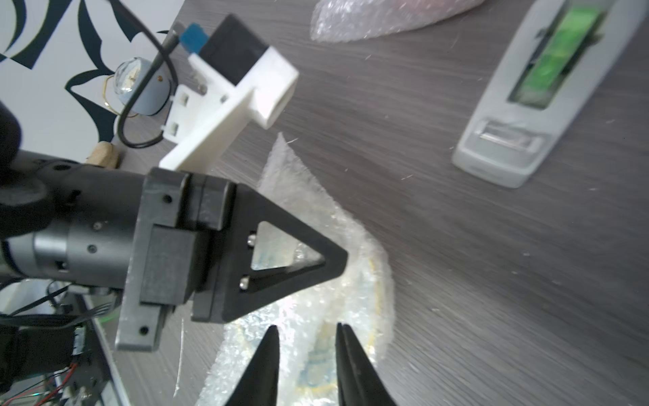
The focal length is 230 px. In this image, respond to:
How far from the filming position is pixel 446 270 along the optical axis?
0.18m

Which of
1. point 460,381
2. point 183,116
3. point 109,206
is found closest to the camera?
point 109,206

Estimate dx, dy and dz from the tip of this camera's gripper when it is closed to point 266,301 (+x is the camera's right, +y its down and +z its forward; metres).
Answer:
(-0.026, -0.003, 0.024)

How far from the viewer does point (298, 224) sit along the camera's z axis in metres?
0.12

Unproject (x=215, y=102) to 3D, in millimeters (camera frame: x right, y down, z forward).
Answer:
(-55, -52, 125)

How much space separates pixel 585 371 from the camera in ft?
0.44

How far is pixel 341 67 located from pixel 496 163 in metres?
0.19

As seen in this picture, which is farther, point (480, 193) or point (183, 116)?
point (480, 193)

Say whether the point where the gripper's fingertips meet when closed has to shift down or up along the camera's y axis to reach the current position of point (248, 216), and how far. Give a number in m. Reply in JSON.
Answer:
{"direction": "up", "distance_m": 0.045}

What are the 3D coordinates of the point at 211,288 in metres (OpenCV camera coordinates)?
(-0.049, 0.037, 0.107)

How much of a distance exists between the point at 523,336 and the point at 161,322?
0.21m

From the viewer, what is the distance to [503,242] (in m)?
0.17

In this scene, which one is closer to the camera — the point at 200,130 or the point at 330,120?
the point at 200,130

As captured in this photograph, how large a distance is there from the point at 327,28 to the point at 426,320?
269 millimetres

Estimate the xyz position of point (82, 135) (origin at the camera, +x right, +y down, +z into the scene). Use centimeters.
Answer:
(-50.2, -13.8, 48.9)

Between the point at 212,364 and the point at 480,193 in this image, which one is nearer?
the point at 480,193

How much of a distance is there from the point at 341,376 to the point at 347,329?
1.5 centimetres

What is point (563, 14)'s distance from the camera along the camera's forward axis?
0.458 feet

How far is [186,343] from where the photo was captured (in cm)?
28.0

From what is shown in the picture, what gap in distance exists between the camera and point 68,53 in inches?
17.02

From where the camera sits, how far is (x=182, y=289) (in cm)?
8.5

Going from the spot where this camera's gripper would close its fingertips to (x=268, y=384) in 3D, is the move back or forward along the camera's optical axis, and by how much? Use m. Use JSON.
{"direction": "back", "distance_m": 0.022}

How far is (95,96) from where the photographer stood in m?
0.48

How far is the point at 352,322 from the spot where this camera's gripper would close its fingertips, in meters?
0.07

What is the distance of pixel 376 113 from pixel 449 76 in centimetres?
6.9

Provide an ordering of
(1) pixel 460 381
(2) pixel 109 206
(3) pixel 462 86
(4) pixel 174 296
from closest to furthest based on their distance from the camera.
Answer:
(4) pixel 174 296 < (2) pixel 109 206 < (1) pixel 460 381 < (3) pixel 462 86

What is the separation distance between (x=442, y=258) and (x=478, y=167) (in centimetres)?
7.0
